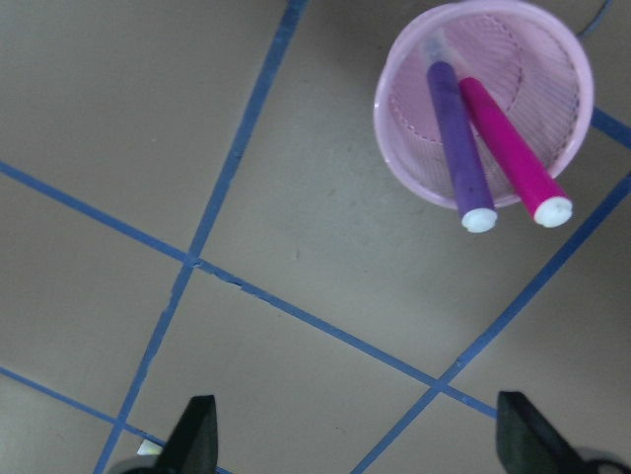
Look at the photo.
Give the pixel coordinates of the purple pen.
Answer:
455,139
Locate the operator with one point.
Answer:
I don't see any operator in this image.
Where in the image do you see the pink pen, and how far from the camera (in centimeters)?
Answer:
508,147, 24.4 cm
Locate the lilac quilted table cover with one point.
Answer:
I can't see the lilac quilted table cover here.
